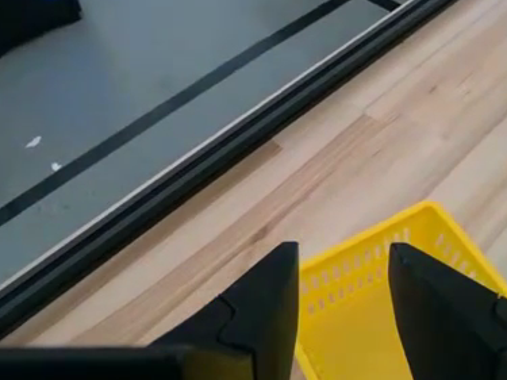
Q1. how do i move the hand so it points straight at the yellow bin at (373, 292), left/right and up/down
Use centimeters.
A1. 3.3 centimeters right, 10.4 centimeters down.

Q2. How much more must the gripper move forward for its fingers to be level with the yellow bin at (373, 292) in centimeters?
A2. 14.7 centimeters.

